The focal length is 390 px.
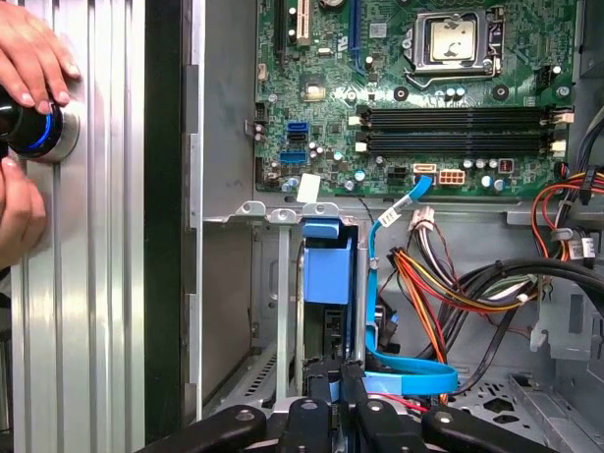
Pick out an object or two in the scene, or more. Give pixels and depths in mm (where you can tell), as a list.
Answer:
- disk [324,286]: 188 mm
- blue data cable [408,374]
- round knob [44,133]: 356 mm
- motherboard [412,88]: 313 mm

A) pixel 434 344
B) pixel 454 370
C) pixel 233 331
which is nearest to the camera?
pixel 454 370

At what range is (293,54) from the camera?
0.329 meters

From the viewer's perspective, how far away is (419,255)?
32.2 centimetres

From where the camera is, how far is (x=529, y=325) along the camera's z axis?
316 millimetres

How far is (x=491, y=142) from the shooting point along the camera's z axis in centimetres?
29.9

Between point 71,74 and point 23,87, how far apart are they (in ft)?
0.211

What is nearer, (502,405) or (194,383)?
(194,383)

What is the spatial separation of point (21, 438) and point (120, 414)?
12.3 cm

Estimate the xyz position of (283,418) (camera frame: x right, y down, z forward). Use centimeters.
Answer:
(-0.6, 5.7, 11.4)

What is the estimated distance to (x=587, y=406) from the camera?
0.259 metres

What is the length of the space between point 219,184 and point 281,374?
5.53 inches

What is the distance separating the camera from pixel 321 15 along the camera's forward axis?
325 mm

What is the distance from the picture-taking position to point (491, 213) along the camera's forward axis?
1.032ft

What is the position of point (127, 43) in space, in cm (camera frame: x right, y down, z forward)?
(-17.0, -17.7, 37.6)

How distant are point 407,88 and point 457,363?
0.762 ft

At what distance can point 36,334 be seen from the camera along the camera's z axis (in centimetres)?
41.1

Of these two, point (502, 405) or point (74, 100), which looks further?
point (74, 100)
